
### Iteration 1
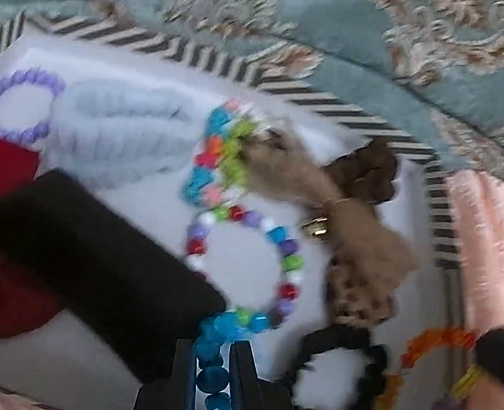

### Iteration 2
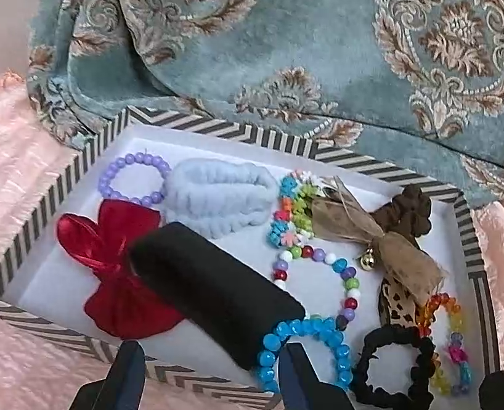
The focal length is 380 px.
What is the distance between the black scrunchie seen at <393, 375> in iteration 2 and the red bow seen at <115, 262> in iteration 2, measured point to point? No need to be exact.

20 centimetres

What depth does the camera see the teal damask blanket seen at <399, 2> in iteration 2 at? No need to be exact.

35 centimetres


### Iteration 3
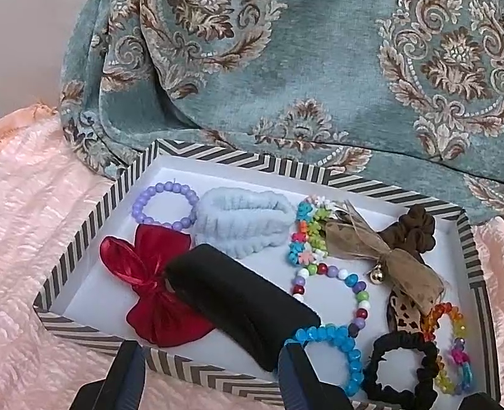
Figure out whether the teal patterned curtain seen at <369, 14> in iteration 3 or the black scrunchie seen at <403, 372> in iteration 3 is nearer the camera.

The black scrunchie

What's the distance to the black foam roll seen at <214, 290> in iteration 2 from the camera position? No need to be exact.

21 centimetres

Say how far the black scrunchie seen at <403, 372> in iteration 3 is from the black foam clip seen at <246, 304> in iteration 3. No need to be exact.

13 centimetres

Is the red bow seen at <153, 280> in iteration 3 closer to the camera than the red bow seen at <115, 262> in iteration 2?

No

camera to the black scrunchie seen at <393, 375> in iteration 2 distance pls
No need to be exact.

22 centimetres

